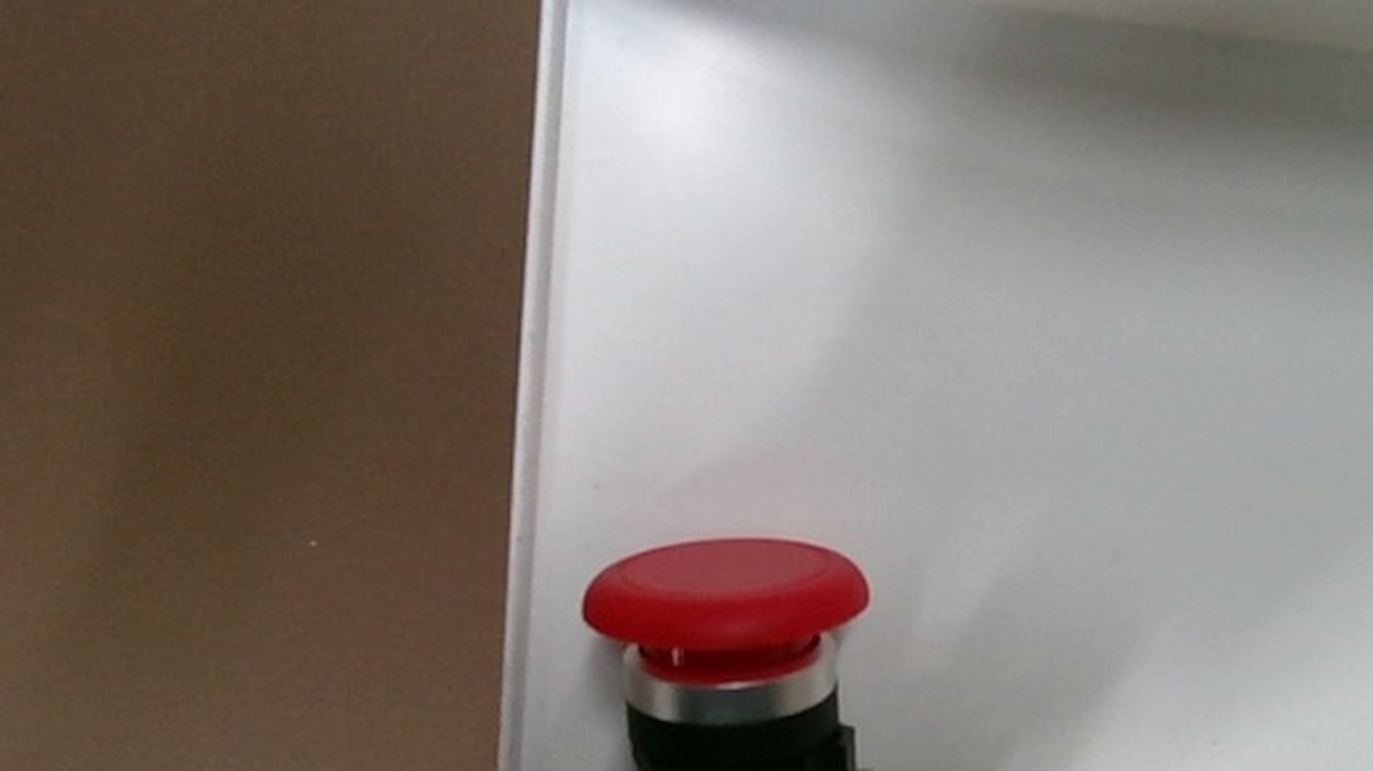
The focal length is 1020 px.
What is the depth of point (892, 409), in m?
0.156
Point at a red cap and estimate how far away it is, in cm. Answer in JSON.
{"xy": [732, 609], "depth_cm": 12.7}
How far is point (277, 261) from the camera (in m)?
0.286
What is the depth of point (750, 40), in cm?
14.6
